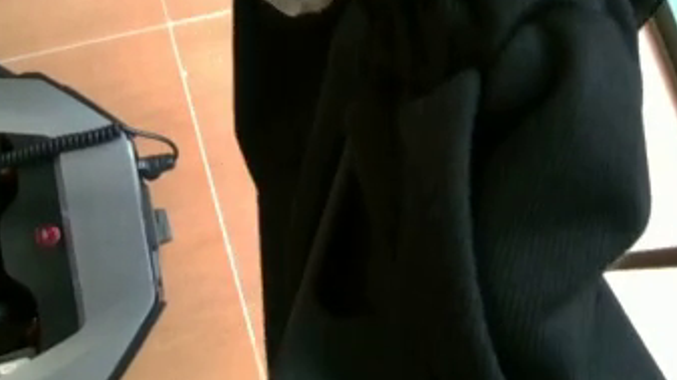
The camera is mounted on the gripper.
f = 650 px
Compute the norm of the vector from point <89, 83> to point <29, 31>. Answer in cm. 14.4 cm
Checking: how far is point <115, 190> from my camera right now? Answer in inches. 36.9 in
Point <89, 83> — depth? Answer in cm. 117.5 cm
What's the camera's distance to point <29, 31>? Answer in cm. 117.2 cm
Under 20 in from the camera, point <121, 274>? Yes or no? no
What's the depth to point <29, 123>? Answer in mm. 907 mm
